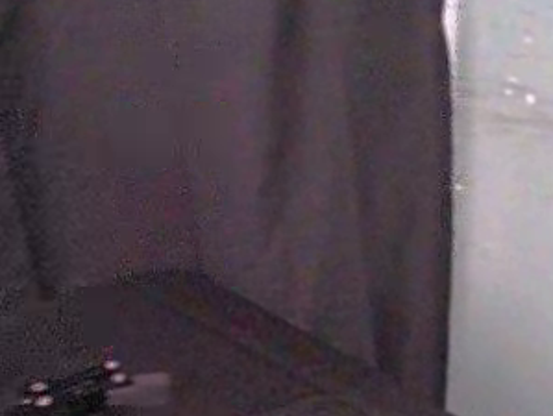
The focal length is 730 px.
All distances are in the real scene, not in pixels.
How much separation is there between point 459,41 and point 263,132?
0.790ft

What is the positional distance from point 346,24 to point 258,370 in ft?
1.316

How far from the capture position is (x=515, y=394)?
0.884m

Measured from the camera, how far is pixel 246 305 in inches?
29.66

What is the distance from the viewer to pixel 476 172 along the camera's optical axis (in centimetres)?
86.4

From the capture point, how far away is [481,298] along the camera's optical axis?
895 mm

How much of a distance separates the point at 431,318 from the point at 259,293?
0.215 meters

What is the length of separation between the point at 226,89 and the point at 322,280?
0.267 metres

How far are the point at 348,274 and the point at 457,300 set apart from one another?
0.142 meters

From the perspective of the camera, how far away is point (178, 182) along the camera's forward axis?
84.0cm

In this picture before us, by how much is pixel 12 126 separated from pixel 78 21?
12.6 cm

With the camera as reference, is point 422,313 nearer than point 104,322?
No

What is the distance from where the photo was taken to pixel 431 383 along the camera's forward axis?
0.945 meters

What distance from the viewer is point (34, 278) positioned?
0.790 metres

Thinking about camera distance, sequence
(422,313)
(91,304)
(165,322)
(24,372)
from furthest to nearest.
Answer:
(422,313)
(91,304)
(165,322)
(24,372)

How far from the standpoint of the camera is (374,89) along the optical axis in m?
0.842

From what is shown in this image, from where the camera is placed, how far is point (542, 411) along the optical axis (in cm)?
85.7

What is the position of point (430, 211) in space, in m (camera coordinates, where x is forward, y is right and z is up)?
(0.862, 0.177, -0.005)

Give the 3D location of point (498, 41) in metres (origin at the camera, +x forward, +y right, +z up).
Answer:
(0.803, 0.235, 0.176)

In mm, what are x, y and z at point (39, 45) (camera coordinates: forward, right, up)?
(725, -237, 162)

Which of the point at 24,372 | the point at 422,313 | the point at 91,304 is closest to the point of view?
the point at 24,372

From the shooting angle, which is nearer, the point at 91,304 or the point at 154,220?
the point at 91,304

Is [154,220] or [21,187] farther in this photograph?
[154,220]
